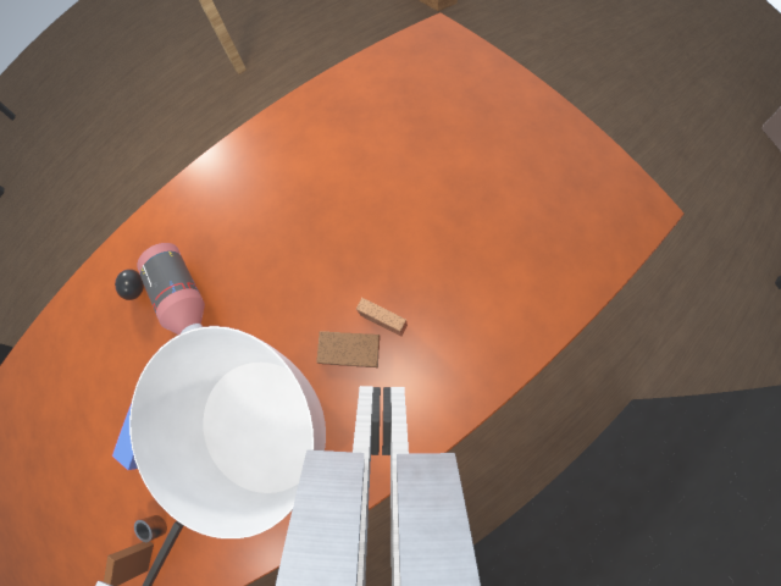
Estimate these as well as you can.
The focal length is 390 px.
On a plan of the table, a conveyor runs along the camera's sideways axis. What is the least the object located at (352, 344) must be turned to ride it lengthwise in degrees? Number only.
4
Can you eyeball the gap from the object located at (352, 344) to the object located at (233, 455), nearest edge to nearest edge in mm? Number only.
22
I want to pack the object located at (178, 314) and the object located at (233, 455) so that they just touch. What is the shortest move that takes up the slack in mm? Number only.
34
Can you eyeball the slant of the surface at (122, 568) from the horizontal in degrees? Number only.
90
